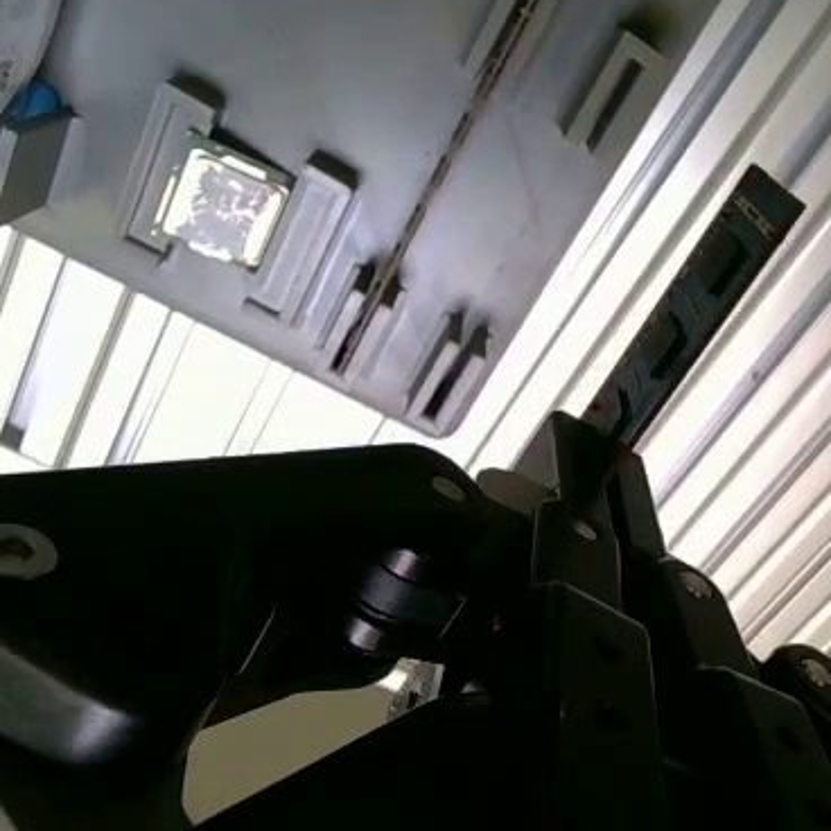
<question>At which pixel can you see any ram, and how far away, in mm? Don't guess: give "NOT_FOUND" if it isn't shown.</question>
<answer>(x=696, y=321), 141mm</answer>
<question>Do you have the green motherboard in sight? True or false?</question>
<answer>false</answer>
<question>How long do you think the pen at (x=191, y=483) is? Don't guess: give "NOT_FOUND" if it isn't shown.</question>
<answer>NOT_FOUND</answer>
